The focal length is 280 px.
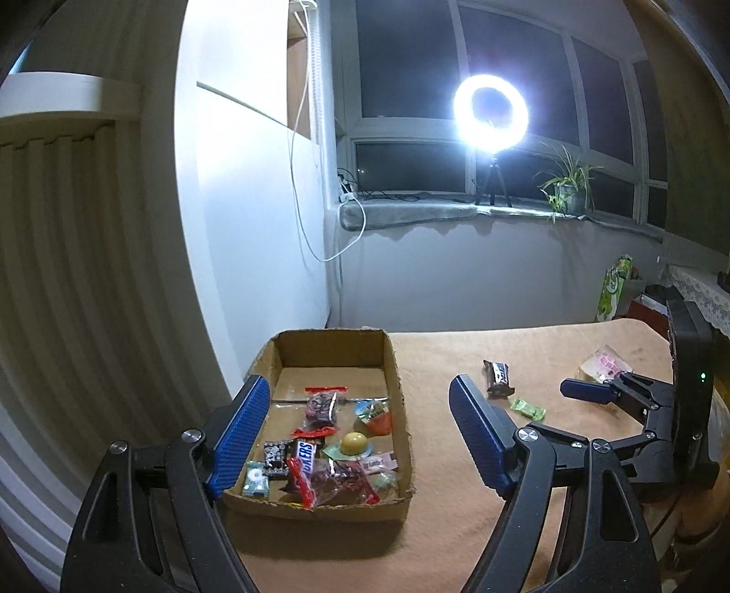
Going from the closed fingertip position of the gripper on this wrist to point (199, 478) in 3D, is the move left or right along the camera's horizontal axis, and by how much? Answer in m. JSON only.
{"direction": "left", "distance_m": 0.042}

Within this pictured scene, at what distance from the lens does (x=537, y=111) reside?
119.2 cm

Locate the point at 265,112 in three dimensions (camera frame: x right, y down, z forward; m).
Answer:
(-0.145, -0.297, 0.343)

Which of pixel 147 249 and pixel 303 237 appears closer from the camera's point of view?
pixel 147 249

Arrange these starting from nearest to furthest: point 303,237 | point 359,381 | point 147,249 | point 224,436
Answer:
point 224,436
point 147,249
point 359,381
point 303,237

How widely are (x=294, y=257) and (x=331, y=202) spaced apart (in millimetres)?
413

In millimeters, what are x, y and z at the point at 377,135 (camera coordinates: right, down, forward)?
(101, -940, 1358)

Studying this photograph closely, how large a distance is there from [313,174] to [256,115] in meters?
0.369

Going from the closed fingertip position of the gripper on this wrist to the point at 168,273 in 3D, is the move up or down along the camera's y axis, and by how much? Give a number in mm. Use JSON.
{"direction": "up", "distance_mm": 62}

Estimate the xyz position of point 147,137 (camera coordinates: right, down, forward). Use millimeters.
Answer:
(-173, -137, 150)

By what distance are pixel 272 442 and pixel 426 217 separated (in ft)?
2.435

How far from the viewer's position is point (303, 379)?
0.388 meters

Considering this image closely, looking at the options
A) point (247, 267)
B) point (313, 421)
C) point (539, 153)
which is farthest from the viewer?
point (539, 153)

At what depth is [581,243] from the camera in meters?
0.793

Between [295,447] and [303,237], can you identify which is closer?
[295,447]

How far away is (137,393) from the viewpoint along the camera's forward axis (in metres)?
0.244

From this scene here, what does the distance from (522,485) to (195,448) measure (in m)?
0.091

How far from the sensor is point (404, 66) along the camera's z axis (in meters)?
1.167

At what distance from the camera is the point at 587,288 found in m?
0.863

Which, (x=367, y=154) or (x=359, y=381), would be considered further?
(x=367, y=154)

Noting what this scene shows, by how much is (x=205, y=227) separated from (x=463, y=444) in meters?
0.345

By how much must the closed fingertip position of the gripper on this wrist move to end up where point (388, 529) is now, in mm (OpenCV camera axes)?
(25, 163, 58)

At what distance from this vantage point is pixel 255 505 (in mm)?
167

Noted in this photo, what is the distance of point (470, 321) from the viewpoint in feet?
3.047

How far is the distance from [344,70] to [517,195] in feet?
4.122

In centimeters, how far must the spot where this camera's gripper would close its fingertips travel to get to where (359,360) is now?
28.4

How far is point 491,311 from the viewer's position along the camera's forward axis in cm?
90.9
